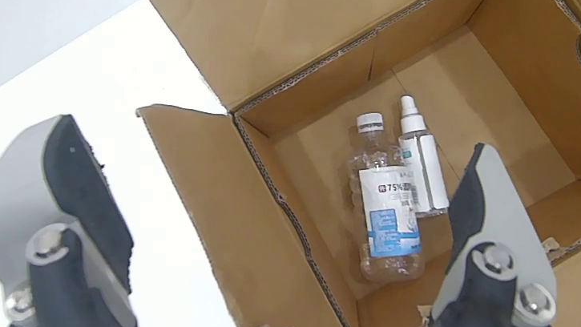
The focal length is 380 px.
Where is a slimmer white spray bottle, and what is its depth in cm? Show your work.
Location: (417, 141)
Edges: (406, 96), (434, 215)
Size in pixels = sqrt((434 - 406)**2 + (215 - 96)**2) = 122 px
Actual size ~ 13.9 cm
Distance = focal length * actual size / size in pixels = 380 * 13.9 / 122 = 43.3 cm
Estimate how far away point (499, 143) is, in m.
0.447
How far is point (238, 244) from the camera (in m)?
0.232
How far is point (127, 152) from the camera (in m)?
0.524
